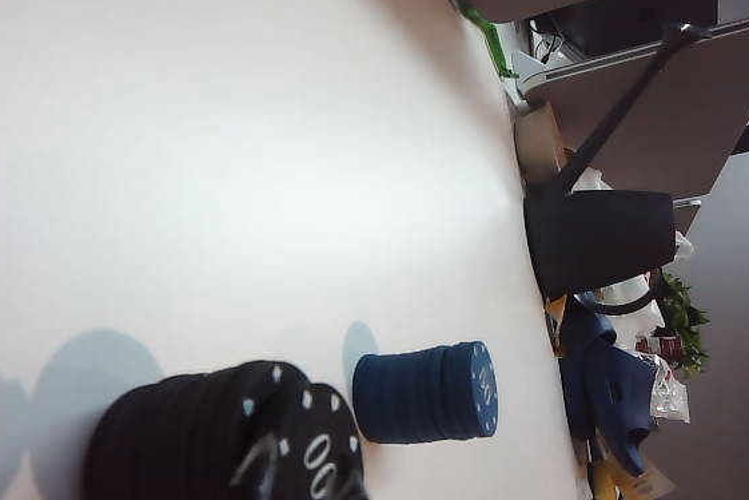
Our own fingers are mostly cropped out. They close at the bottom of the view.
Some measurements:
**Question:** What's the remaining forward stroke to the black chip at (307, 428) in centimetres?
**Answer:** 2.5cm

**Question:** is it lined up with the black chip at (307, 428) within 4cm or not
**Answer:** Yes

